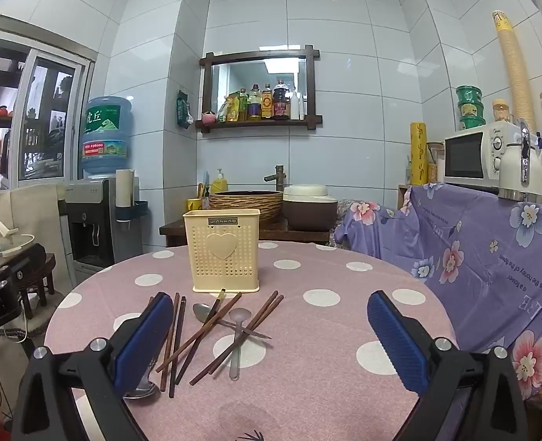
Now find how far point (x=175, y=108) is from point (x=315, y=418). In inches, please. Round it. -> Approx. 54in
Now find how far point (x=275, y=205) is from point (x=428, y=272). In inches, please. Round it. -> Approx. 30in
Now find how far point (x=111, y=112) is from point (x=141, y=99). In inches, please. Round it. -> Approx. 9in
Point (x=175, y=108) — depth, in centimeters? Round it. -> Approx. 114cm
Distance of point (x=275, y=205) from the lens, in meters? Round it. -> Approx. 1.11m
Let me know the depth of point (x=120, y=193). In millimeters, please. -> Approx. 906mm
